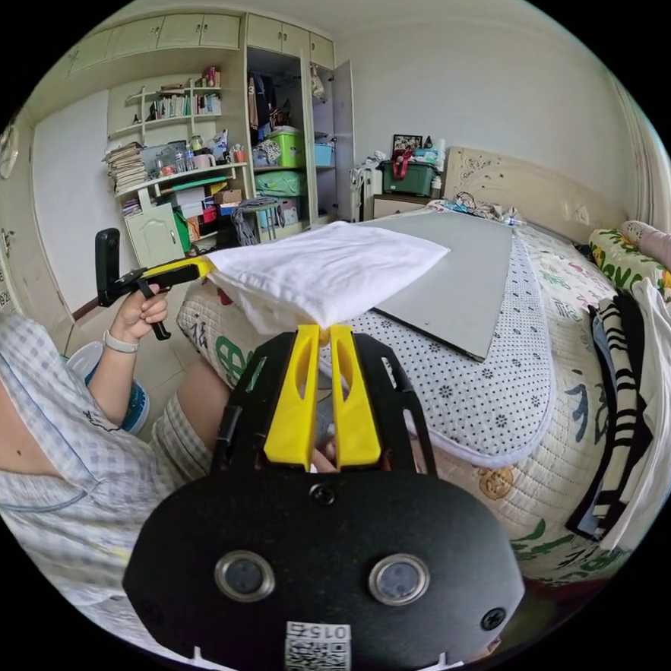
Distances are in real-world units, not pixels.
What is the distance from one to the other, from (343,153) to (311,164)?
2.400 ft

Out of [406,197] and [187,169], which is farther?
[406,197]

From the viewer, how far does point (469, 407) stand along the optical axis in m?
0.180

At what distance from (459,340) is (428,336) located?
37 millimetres

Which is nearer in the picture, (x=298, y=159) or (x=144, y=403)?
(x=144, y=403)

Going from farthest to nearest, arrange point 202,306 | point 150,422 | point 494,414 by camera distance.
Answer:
1. point 150,422
2. point 202,306
3. point 494,414

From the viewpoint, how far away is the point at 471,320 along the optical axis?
26.2cm

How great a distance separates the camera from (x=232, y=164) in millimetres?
1781

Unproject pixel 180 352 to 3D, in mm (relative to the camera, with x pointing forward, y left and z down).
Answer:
(1051, 907, 107)

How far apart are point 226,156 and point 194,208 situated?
746mm

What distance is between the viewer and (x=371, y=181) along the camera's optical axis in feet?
7.208

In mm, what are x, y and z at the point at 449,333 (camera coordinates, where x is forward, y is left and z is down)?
(242, -140, -1)

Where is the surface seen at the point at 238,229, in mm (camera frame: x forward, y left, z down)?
(1907, 989, -1101)

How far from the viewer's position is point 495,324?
0.840 ft

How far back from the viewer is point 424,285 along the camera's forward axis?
34.0 cm

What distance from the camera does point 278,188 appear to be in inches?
93.12

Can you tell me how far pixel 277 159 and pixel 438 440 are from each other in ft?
10.674

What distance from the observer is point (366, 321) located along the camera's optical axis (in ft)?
0.897

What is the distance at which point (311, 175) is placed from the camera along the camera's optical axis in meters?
2.426

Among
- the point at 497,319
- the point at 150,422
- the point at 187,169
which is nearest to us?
the point at 497,319

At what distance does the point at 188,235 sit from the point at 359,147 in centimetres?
266.4

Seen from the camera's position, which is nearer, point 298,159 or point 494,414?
point 494,414

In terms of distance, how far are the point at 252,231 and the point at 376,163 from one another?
68.31 inches
